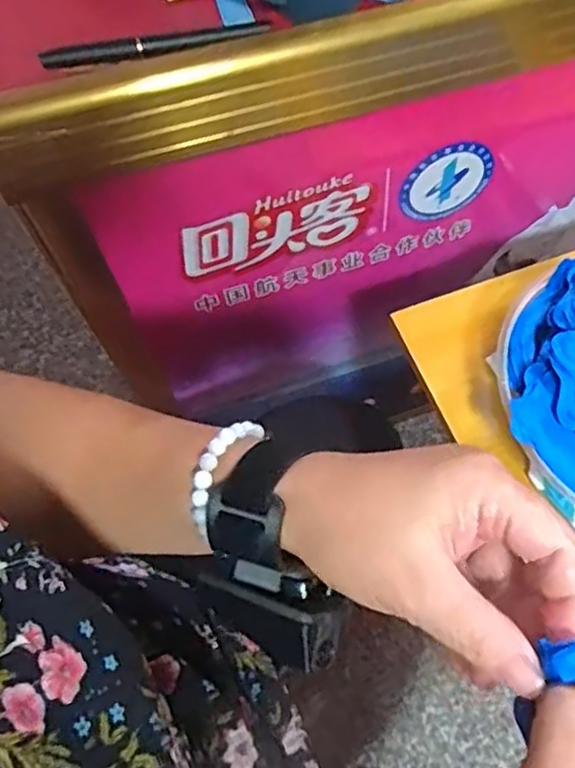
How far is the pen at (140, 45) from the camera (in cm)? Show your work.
Opposite edges: (39, 59), (270, 29)
Physical size parallel to the image plane ≈ 14.7 cm
Size in the image = √((270 − 39)² + (59 − 29)²) = 233 px
Focal length ≈ 680 px
Distance from the camera = focal length × physical size / size in the image = 680 × 14.7 / 233 = 42.9 cm
